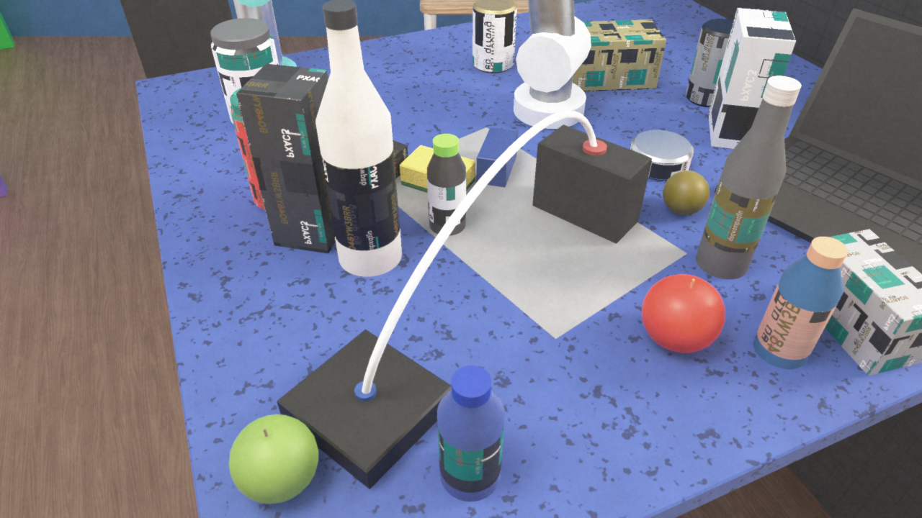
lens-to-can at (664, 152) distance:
90.1 cm.
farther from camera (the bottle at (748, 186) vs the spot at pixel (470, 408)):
The bottle at (748, 186).
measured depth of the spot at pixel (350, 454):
55.9 cm.
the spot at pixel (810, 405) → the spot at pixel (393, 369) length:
40.1 cm.
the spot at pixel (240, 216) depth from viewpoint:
85.4 cm.
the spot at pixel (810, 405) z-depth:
63.2 cm.
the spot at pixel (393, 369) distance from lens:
62.7 cm.
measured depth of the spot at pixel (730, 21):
102.1 cm.
